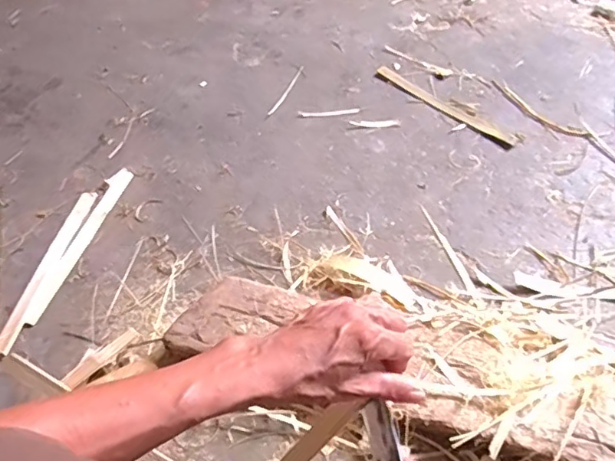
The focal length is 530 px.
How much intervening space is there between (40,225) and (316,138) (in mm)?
494

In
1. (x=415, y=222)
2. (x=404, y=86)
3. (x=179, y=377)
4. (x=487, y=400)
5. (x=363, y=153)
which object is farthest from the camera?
(x=404, y=86)

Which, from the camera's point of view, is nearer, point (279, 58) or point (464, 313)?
point (464, 313)

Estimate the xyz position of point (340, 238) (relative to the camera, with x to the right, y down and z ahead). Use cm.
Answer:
(5.2, 1.2, 82.5)

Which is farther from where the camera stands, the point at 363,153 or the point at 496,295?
the point at 363,153

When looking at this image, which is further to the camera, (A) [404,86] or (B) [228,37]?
(B) [228,37]

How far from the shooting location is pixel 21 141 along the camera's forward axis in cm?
102.4

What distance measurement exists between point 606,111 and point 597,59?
154 mm

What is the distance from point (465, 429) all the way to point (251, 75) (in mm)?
784

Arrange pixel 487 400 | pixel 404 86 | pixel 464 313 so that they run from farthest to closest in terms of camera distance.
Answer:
pixel 404 86, pixel 464 313, pixel 487 400

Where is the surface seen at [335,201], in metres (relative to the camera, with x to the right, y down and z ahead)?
(0.046, -0.047, 0.872)

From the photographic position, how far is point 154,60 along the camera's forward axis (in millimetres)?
1135

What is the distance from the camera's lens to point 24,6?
129.2 centimetres

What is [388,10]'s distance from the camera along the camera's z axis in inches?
46.59

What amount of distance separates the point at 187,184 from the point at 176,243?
12.6 centimetres

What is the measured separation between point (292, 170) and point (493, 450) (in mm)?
533

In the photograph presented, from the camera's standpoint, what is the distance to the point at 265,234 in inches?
33.08

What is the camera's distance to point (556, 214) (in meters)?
0.827

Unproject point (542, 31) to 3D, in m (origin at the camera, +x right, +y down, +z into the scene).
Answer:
(0.487, -0.414, 1.104)

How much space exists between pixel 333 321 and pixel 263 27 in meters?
0.950

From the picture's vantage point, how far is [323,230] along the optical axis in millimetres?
838

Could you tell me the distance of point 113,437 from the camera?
1.065 feet

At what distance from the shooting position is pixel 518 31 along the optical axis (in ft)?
3.636
